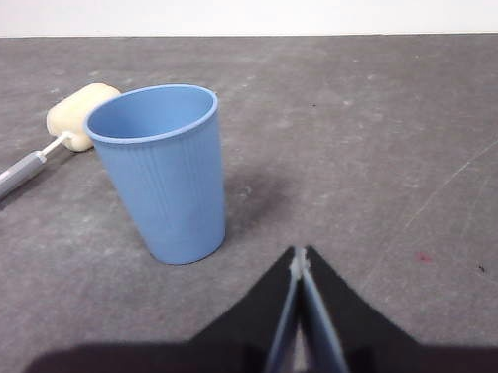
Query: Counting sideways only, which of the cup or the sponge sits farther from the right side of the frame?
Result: the sponge
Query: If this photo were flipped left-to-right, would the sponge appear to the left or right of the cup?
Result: right
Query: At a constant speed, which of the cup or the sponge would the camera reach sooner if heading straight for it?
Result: the cup
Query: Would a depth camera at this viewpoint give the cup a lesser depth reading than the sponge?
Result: yes
